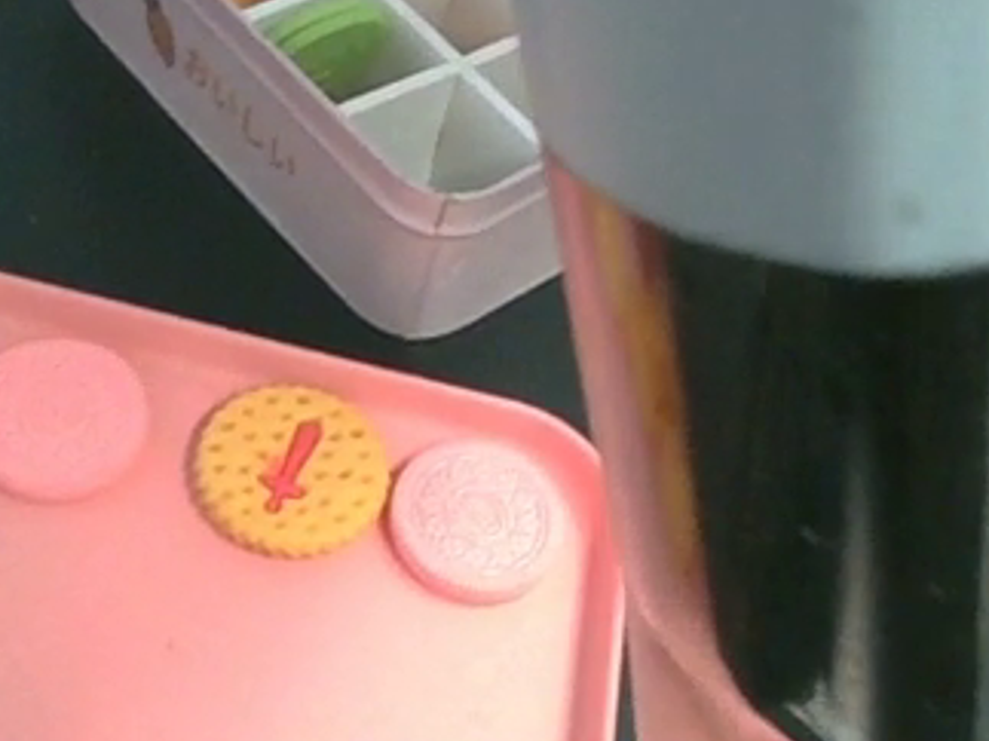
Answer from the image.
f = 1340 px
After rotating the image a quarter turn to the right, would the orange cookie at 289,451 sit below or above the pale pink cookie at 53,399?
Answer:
below
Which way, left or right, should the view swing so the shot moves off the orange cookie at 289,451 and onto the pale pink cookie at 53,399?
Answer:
left
